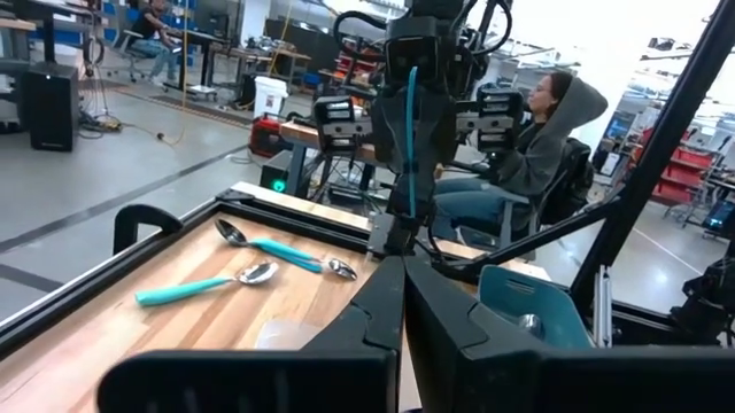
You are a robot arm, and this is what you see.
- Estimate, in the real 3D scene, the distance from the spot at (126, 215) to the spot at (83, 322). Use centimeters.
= 21.8
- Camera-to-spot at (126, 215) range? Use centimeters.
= 57.9
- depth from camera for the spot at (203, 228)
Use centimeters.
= 65.7
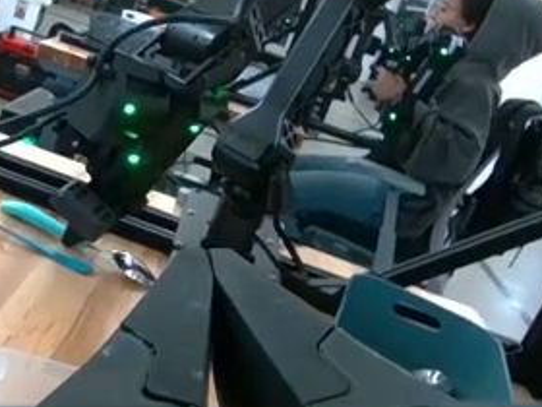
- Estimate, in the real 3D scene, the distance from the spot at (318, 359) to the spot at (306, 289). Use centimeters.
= 66.9
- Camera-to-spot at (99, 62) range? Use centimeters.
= 51.4
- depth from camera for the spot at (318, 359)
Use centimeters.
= 6.9
